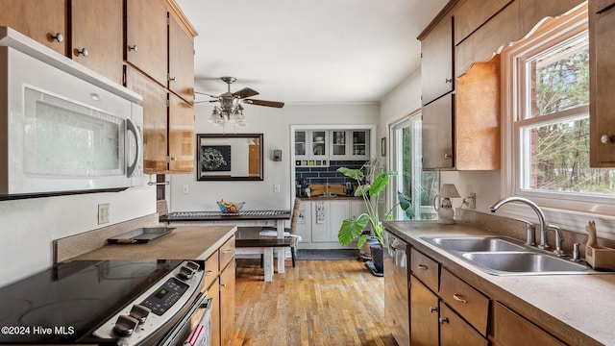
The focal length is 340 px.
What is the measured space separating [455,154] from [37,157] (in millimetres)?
2063

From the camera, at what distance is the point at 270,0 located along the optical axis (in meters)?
2.20

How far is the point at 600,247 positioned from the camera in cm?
136

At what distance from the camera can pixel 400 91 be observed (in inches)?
167

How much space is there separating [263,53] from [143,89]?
1.51m

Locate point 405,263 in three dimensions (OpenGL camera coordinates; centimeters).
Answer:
(63, -58, -220)

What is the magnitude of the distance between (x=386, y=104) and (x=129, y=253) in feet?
13.2

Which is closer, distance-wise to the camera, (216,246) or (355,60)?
(216,246)

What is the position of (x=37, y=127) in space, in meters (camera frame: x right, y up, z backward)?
(-0.75, 0.13, -0.95)

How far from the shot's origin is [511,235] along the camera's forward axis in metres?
2.00

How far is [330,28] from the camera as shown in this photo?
2.60 metres

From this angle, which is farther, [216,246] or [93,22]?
[216,246]

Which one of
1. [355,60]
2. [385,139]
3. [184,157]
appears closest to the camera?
[184,157]

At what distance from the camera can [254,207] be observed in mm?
5215

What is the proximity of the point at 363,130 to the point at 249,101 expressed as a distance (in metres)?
2.57

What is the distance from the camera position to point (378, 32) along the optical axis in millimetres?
2684

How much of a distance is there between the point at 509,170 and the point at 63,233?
8.05ft

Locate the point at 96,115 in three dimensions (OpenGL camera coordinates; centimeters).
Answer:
(-76, 21, -124)

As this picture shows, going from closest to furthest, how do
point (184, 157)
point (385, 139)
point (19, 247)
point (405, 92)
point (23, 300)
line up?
1. point (23, 300)
2. point (19, 247)
3. point (184, 157)
4. point (405, 92)
5. point (385, 139)

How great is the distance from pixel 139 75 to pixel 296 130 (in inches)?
157

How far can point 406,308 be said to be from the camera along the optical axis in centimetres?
221

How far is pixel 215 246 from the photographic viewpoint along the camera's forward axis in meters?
1.92

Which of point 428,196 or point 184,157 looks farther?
point 428,196
